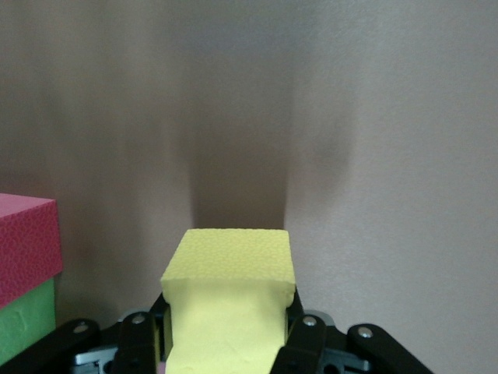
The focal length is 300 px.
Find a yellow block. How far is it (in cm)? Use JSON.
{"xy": [229, 280], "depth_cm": 12.6}
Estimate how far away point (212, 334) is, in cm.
13.0
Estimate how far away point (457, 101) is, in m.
0.170
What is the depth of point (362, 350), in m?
0.098
